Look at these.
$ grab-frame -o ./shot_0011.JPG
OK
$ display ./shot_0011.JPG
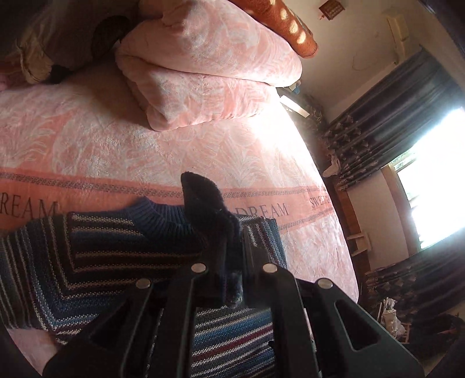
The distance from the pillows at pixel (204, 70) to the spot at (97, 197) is 35.1 cm.
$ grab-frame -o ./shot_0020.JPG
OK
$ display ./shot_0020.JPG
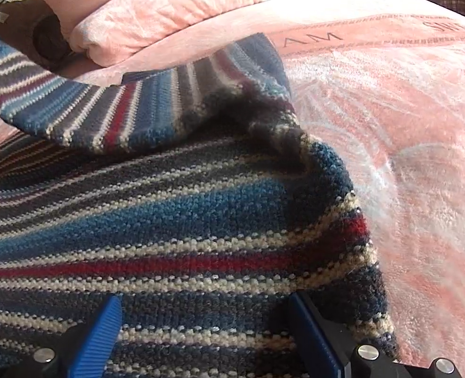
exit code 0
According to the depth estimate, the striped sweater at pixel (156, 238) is 14.5 cm from the camera.
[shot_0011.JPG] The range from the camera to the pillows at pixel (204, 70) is 34.2 cm.
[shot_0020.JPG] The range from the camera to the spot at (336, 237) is 11.0 cm.
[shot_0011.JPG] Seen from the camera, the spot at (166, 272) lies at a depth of 24.7 cm.
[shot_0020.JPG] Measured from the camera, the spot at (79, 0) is 44.2 cm away.
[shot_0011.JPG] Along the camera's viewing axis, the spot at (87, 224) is 20.1 cm out.
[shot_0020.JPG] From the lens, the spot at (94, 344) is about 7.8 cm away.
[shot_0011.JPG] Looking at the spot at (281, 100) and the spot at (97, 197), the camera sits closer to the spot at (97, 197).
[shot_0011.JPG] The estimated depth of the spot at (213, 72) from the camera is 36.2 cm.
